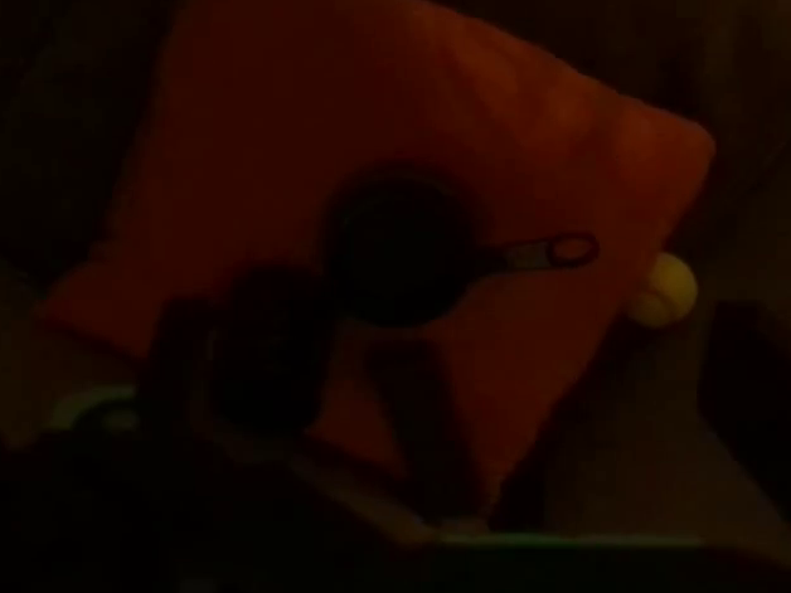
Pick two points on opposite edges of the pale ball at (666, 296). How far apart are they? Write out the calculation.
Actual size ≈ 6.3 cm
Edge pixels: (647, 328), (686, 263)
Apparent size = √((686 - 647)² + (328 - 263)²) = 76 px
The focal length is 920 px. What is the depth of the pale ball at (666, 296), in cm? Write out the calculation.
Distance from the camera = focal length · actual size / apparent size = 920 · 6.3 / 76 = 76.3 cm
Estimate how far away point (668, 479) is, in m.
0.73
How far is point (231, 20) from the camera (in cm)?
64.2
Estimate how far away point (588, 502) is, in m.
0.78
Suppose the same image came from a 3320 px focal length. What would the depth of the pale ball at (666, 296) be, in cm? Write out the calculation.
Distance from the camera = focal length · actual size / apparent size = 3320 · 6.3 / 76 = 275.2 cm
